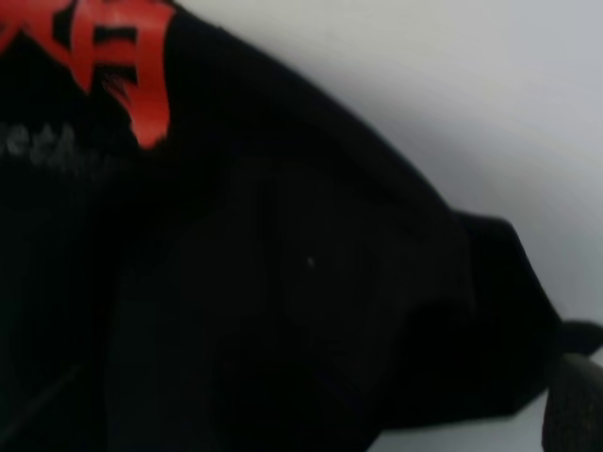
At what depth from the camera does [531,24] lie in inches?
8.01

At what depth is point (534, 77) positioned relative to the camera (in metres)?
0.20

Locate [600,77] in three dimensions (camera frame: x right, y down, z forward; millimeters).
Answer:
(108, -55, 206)

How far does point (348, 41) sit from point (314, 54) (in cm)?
1.3

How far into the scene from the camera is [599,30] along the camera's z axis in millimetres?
204

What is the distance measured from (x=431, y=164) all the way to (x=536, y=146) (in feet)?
0.13

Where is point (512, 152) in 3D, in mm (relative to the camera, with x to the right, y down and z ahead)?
(77, -28, 207)

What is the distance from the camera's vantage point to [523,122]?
0.676ft

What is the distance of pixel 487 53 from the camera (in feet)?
0.67

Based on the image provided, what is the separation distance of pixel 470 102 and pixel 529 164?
31 mm

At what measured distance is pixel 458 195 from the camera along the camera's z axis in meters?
0.21

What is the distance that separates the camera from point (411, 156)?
0.672 ft

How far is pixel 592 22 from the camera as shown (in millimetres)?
204

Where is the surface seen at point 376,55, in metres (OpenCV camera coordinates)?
(0.027, -0.062, 0.201)

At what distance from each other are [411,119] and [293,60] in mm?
47

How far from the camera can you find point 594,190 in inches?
8.25
